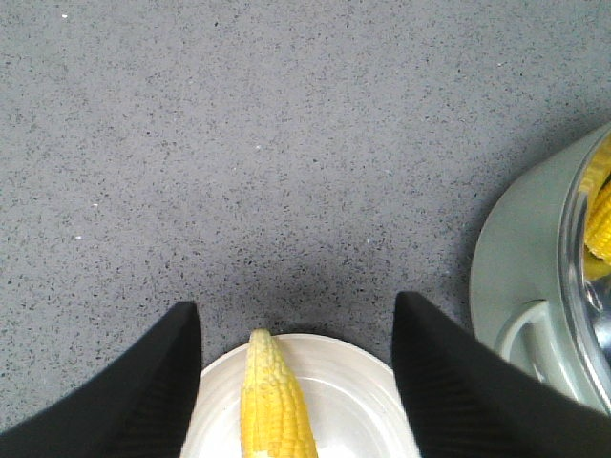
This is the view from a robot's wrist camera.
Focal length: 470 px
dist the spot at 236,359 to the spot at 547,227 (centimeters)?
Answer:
21.1 centimetres
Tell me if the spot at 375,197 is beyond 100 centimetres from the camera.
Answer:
no
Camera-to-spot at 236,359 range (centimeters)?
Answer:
32.6 centimetres
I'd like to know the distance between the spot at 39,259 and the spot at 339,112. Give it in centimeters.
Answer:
26.7 centimetres
